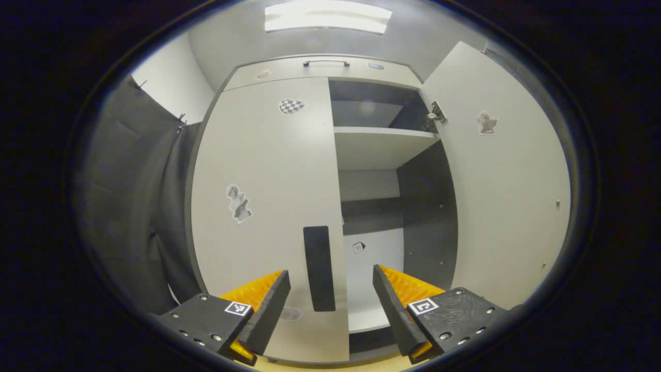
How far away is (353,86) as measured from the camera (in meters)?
0.361

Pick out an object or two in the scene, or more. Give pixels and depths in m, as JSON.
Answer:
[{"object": "stickers", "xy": [238, 202], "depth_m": 0.251}]

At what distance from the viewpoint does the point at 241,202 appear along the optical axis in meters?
0.251

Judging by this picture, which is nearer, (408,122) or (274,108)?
(274,108)

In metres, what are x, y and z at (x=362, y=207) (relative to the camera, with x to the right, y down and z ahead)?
(0.109, 0.071, 0.536)

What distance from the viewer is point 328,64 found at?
33.9cm

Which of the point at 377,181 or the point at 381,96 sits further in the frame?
the point at 377,181

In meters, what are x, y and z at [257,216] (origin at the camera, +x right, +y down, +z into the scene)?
(-0.116, 0.051, 0.246)

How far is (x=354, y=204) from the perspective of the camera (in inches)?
21.10

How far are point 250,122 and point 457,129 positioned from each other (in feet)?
1.439

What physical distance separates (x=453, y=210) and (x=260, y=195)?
402 millimetres

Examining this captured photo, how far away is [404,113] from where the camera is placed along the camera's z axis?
1.444ft

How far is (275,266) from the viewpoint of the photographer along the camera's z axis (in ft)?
0.749

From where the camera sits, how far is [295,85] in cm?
31.4

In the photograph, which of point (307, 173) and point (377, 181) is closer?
point (307, 173)

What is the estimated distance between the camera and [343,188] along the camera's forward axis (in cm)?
54.7

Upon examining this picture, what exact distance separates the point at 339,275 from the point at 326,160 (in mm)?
210

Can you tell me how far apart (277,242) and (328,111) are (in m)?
0.285
